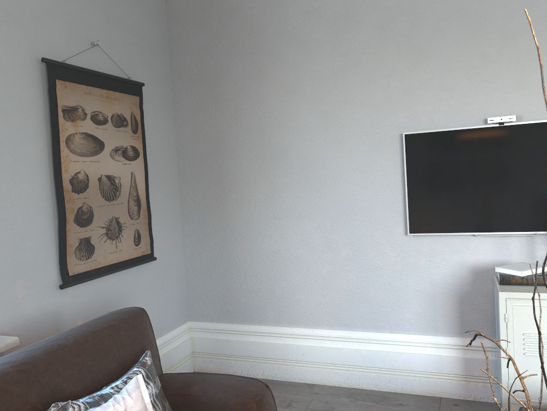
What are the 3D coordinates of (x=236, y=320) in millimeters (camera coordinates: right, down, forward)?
(-257, 800, 3387)

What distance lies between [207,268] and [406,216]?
143 centimetres

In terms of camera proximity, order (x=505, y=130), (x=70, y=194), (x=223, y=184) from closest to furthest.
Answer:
1. (x=70, y=194)
2. (x=505, y=130)
3. (x=223, y=184)

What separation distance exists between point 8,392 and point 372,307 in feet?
6.92

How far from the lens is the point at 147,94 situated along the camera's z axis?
3168mm

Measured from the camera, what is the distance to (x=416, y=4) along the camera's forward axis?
2.79 m

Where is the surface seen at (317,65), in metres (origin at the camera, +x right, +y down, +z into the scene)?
(0.28, -0.88, 3.04)

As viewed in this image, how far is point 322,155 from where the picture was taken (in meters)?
3.07

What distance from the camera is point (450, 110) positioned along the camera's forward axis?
2.77 m

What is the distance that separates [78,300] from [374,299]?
172 centimetres

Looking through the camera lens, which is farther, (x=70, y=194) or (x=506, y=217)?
(x=506, y=217)

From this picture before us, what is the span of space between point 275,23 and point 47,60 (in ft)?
4.69

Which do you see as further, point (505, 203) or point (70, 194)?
point (505, 203)

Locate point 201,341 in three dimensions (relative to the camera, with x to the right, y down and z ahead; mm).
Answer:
(-511, 968, 3456)

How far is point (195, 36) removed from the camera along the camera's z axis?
3333 millimetres

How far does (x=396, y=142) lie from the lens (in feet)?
9.50

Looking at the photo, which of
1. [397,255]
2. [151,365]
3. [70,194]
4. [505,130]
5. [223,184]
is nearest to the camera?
[151,365]

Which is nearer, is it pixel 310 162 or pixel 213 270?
pixel 310 162

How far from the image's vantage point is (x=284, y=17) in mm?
3087

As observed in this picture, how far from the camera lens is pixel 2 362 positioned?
5.09ft

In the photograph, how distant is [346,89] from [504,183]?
3.48 feet

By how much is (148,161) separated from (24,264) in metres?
1.12

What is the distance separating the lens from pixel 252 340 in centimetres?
332
